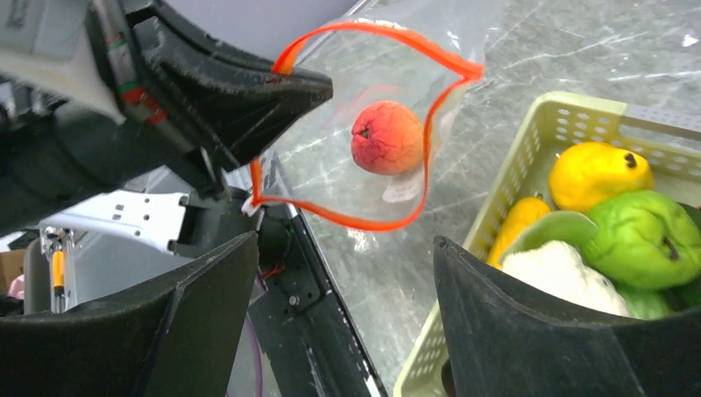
does the gripper need to shift left to line up with the pale green perforated plastic basket at pixel <570, 119>
no

Looking down the gripper's axis, how far ahead of the tips is the pale green perforated plastic basket at pixel <570, 119>? Tell me briefly.
16.5 centimetres along the approach axis.

